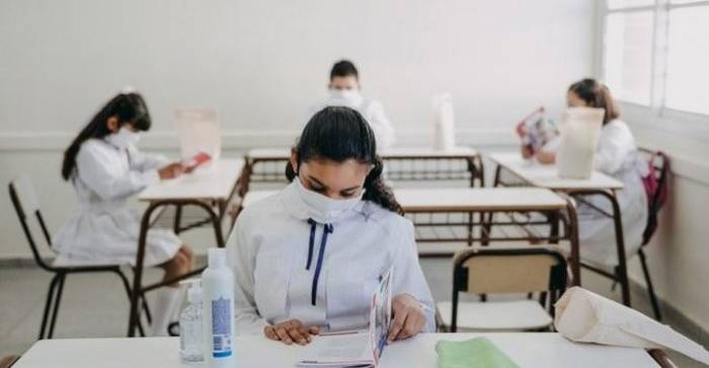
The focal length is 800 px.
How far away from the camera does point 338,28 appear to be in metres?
4.65

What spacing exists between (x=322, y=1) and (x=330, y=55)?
0.31 m

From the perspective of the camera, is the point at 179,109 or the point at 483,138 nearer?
the point at 179,109

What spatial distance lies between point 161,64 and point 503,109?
6.60 feet

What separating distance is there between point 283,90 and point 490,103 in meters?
1.23

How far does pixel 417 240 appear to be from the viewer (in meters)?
3.29

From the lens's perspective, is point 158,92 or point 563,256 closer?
point 563,256

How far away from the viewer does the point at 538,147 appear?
12.7 feet

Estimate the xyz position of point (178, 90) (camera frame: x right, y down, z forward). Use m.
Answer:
(-1.01, -0.54, 4.63)

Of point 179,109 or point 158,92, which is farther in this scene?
point 158,92

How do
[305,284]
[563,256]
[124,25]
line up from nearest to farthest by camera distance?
1. [305,284]
2. [563,256]
3. [124,25]

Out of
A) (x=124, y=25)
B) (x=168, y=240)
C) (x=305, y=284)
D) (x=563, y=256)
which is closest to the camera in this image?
(x=305, y=284)

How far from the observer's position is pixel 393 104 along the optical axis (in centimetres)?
473

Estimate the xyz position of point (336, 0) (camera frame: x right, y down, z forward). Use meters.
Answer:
(-0.10, -1.05, 4.62)

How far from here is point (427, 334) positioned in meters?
1.64

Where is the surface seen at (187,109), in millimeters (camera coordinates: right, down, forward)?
(-787, -353, 3779)

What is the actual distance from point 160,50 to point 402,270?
323cm

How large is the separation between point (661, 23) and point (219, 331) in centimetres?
323

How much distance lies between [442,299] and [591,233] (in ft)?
2.75

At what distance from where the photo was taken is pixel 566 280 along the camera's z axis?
2.21 metres

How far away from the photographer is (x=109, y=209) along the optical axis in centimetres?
335

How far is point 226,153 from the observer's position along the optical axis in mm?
4730

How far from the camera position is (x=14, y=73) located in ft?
15.0
